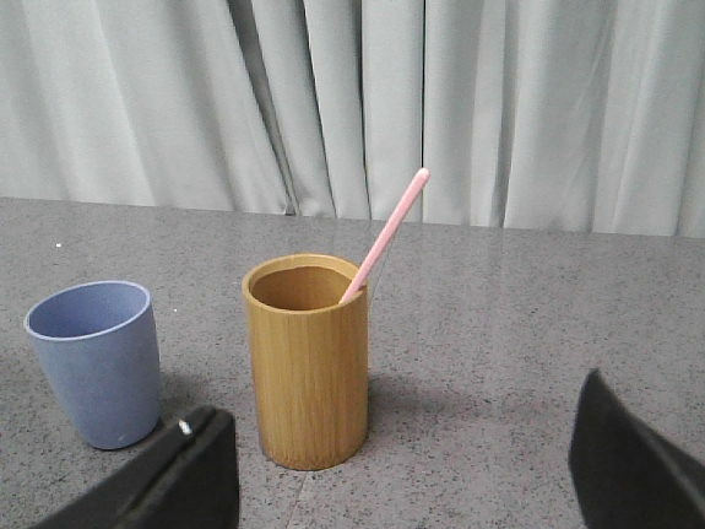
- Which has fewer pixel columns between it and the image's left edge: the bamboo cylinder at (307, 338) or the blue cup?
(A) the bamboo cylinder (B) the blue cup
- B
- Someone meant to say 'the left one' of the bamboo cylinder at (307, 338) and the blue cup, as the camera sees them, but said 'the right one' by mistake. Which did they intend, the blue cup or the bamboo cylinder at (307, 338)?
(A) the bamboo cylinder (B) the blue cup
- B
